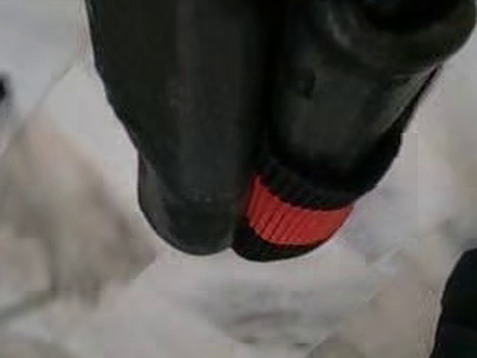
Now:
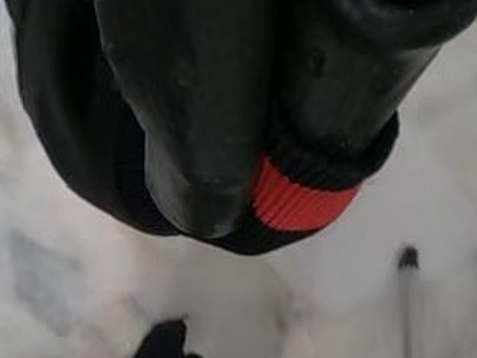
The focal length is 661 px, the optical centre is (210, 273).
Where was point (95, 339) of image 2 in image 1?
[406, 265]
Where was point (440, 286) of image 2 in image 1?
out of view
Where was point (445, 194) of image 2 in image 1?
out of view
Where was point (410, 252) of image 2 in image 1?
out of view
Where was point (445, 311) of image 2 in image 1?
out of view
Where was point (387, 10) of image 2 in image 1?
on the gripper
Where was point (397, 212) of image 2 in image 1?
out of view
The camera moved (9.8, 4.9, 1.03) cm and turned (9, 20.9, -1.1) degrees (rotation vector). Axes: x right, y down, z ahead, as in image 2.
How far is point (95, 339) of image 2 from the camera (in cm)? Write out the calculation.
Match in image 1: (406, 265)
Lens distortion: small
Corrected for the turn = (406, 265) rotated by (-9, -20.9, 1.1) degrees = (159, 370)
Disparity in x = 159 − 95 = 64 px
Pixels from centre = 159 − 210 = -51 px
Depth = (focal length × move right − pixels from centre × move ahead) / disparity = (661 × 9.8 − (-51) × 1.03) / 64 = (6477.8 − (-52.53)) / 64 = 6530.33 / 64 = 102.0 cm
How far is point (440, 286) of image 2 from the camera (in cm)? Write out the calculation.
Match in image 1: out of view, so can't triangulate
Estimated depth ≈ 101.2 cm
